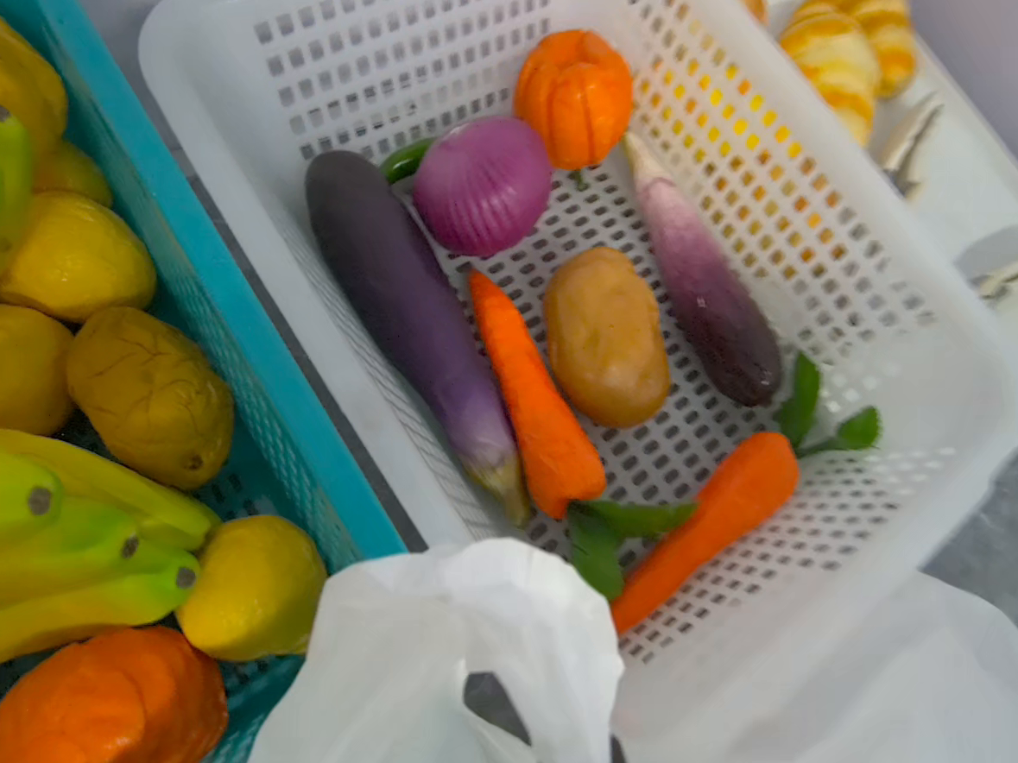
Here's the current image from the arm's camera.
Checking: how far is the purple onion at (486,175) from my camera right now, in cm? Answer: 28.5 cm.
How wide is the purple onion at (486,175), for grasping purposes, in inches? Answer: 2.8 in.
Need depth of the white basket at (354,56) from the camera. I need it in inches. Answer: 11.4 in.
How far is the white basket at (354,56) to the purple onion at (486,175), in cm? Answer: 8.9 cm.
